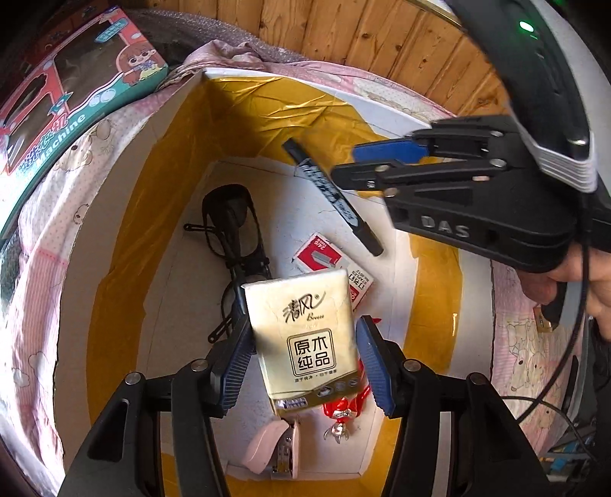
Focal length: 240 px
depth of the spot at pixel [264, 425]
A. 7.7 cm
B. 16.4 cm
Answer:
B. 16.4 cm
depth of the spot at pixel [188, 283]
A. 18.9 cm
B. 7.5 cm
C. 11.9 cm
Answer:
A. 18.9 cm
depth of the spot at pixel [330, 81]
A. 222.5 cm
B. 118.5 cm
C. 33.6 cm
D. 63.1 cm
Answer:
C. 33.6 cm
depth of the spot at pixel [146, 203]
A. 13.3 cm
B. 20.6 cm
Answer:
A. 13.3 cm
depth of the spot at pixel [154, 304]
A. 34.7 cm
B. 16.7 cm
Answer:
B. 16.7 cm
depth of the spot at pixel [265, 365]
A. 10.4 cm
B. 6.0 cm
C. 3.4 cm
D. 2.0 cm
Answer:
A. 10.4 cm
